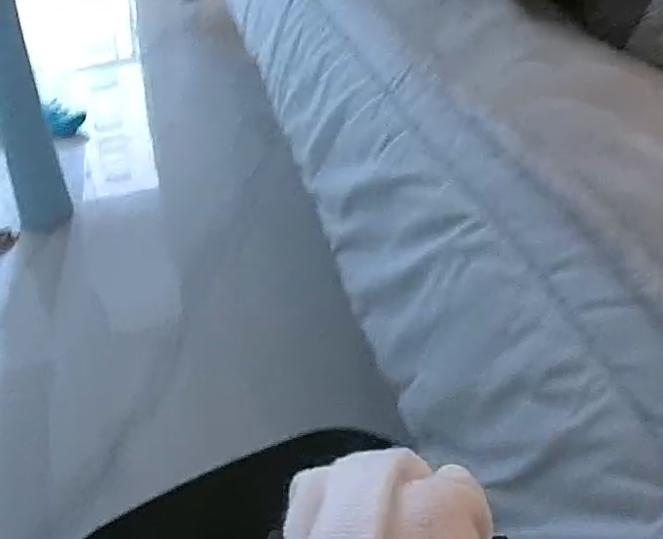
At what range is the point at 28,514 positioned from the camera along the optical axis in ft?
1.74

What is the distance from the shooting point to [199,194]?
0.90 metres

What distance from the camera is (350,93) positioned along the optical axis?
47.1cm

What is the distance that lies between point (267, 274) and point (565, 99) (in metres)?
0.54

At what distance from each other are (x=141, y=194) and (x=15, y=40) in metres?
0.33

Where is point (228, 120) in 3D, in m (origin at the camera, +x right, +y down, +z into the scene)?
(-0.186, -0.273, 1.046)

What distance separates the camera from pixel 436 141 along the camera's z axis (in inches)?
14.04

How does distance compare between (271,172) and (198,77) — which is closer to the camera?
(271,172)

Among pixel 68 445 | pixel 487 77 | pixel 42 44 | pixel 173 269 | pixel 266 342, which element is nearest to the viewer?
pixel 487 77

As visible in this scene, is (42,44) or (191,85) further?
(42,44)

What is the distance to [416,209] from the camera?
0.37 m

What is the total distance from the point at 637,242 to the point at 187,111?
38.08 inches

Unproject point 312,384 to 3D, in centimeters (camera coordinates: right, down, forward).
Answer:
(-2.2, 13.0, 67.0)

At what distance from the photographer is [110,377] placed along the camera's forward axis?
658 millimetres

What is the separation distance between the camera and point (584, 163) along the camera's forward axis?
0.863ft

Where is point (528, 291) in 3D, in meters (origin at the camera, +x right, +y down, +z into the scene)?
(0.096, 0.009, 0.280)

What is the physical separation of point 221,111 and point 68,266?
0.43 meters

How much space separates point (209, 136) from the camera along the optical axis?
100.9cm

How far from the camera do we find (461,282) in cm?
32.5

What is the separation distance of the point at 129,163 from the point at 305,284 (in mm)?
403

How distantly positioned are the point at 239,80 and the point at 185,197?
0.38m

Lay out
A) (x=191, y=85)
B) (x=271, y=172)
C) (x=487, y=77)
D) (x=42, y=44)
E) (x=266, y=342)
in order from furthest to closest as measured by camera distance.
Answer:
(x=42, y=44) > (x=191, y=85) > (x=271, y=172) > (x=266, y=342) > (x=487, y=77)

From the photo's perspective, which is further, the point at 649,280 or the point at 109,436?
the point at 109,436
